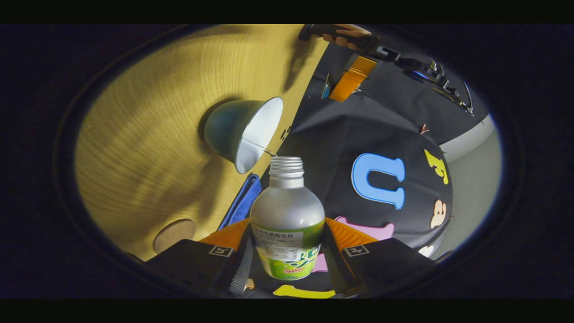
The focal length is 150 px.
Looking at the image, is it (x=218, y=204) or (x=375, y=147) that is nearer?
(x=218, y=204)

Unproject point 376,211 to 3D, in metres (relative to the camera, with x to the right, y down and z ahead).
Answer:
(0.386, 0.226, 0.505)

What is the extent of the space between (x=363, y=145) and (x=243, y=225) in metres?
0.605

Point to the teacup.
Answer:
(242, 132)

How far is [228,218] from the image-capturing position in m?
0.276

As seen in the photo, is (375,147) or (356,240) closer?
(356,240)

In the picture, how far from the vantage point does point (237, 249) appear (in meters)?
0.077

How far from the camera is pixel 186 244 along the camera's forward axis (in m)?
0.063

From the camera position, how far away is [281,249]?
9.5cm

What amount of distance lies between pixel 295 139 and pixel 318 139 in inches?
3.97

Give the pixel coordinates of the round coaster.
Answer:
(174, 229)

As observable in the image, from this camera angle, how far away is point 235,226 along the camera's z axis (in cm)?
11.2

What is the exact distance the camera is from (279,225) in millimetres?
91

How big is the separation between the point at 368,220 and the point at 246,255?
60.8cm

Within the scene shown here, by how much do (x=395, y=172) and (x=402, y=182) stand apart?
0.251ft

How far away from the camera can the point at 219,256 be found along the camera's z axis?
6.2cm

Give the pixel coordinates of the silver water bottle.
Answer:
(287,215)

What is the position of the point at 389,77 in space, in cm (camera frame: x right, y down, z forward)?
(49.8, -48.7, 42.5)

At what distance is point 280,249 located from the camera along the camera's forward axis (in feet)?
0.311
